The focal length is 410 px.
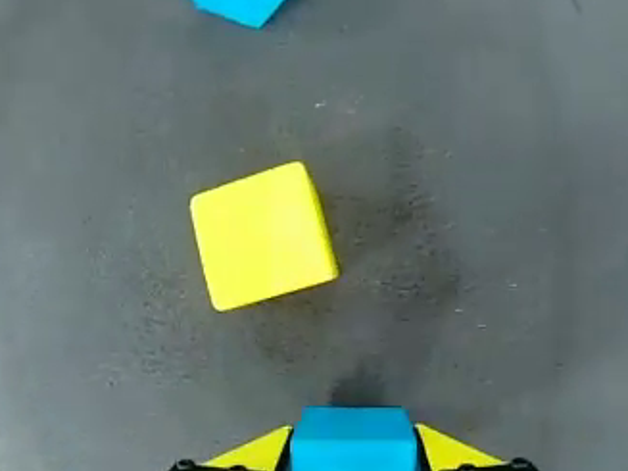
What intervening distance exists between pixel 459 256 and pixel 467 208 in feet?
0.050

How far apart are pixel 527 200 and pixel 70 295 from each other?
0.539ft

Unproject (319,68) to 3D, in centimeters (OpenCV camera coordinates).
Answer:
(0.1, -5.6, 12.9)

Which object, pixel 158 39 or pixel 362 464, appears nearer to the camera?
pixel 362 464

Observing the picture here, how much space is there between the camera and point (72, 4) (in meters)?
0.150

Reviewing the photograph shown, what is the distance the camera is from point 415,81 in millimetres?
124

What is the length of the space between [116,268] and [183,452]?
0.225 feet

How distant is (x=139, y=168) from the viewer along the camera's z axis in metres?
0.134

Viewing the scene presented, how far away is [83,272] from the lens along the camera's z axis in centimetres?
13.4

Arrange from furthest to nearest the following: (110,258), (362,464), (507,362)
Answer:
1. (110,258)
2. (507,362)
3. (362,464)

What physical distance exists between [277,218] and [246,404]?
0.065 m

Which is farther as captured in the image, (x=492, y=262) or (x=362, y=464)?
(x=492, y=262)

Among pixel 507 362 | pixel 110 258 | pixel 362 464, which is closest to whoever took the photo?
pixel 362 464

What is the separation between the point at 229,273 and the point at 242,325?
0.114 feet

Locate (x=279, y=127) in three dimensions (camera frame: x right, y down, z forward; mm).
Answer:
(-12, -35, 128)

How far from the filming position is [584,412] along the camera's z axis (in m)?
0.106

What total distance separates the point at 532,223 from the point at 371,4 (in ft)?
0.312

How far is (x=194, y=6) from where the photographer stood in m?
0.139

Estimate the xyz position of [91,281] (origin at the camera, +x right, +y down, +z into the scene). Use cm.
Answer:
(-8.2, 1.4, 13.3)

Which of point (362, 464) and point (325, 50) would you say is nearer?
point (362, 464)

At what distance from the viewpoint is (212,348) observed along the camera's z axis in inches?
4.90

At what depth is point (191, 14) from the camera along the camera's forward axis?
0.454ft

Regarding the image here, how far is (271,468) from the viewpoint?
0.077m
